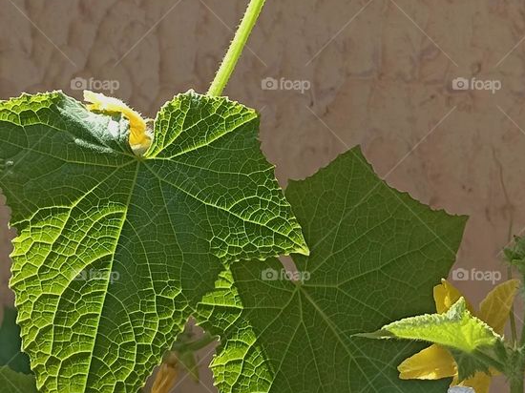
Question: What is the Euclidean distance between the green leaf near (324, 322) and the yellow blossom near (444, 358)?
Answer: 4.5 centimetres

